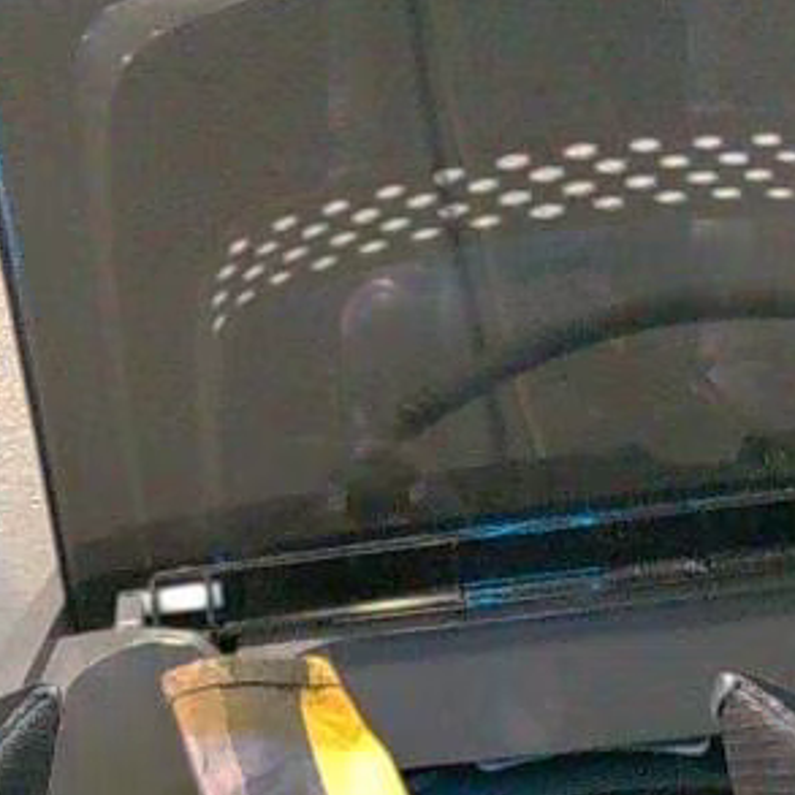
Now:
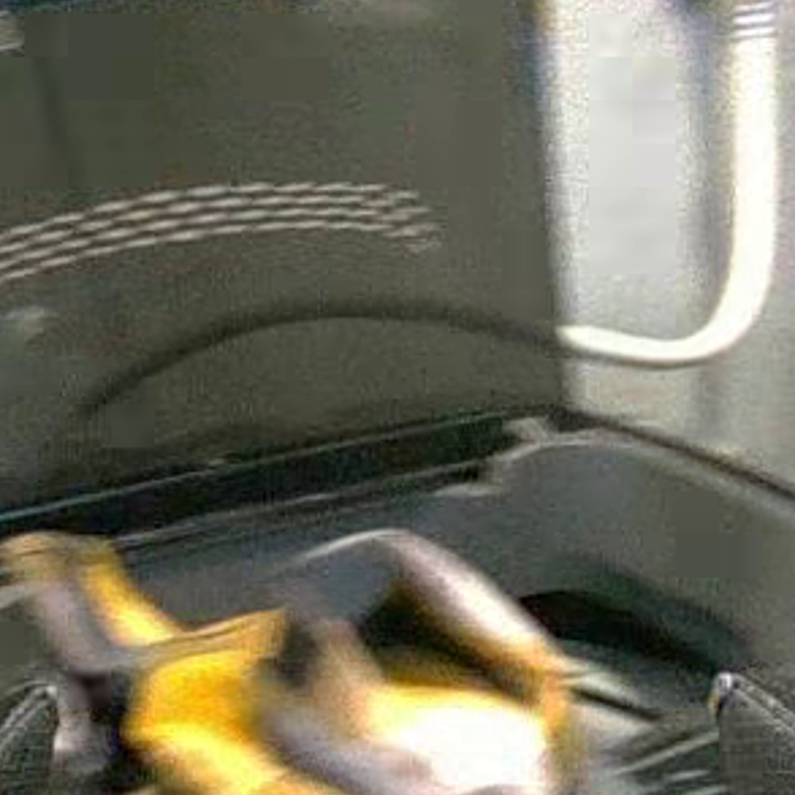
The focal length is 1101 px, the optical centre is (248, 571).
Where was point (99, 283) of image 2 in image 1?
[431, 271]
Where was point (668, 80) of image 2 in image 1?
out of view
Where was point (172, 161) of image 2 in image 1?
[542, 108]
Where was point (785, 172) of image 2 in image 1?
out of view
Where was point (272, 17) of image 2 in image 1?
out of view
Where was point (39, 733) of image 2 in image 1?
on the gripper
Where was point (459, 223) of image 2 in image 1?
out of view
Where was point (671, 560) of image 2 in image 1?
out of view
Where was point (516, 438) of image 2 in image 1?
out of view
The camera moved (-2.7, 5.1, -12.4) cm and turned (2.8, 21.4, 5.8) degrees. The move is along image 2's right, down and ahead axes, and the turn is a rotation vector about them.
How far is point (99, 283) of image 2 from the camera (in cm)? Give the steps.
Same point in image 1: (431, 271)
Lens distortion: small
Corrected for the turn = (431, 271) rotated by (-2.8, -21.4, -5.8) degrees = (-13, 329)
Parallax in x = -13 - 99 = -112 px
Pixels from centre = -13 - 248 = -261 px
Depth = (focal length · move right - pixels from centre · move ahead) / parallax = (1101 · (-2.7) - (-261) · (-12.4)) / (-112) = (-2972.7 - 3236.4) / (-112) = -6209.1 / (-112) = 55.4 cm
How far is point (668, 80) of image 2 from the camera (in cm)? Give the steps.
Same point in image 1: out of view, so can't triangulate
Depth by eye ≈ 83.6 cm
